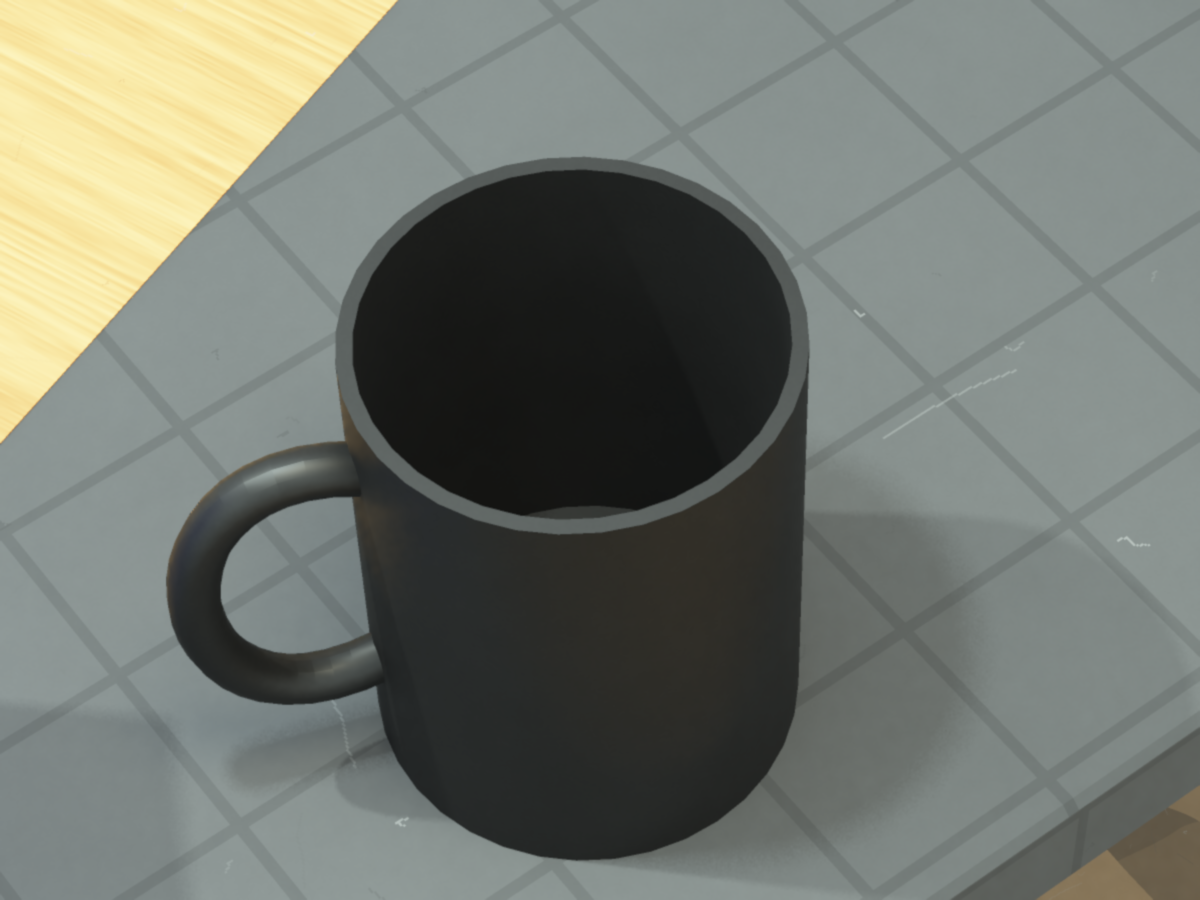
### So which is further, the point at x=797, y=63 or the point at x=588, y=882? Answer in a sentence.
When the point at x=797, y=63 and the point at x=588, y=882 are compared by camera distance, the farther is the point at x=797, y=63.

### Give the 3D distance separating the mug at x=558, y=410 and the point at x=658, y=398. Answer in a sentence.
The straight-line distance between the mug at x=558, y=410 and the point at x=658, y=398 is 2.1 centimetres.

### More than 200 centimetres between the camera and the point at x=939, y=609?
no

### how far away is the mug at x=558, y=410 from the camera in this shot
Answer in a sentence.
The camera is separated from the mug at x=558, y=410 by 77.4 centimetres.

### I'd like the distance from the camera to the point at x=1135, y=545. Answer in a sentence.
From where the picture was taken, the point at x=1135, y=545 is about 79.7 centimetres away.

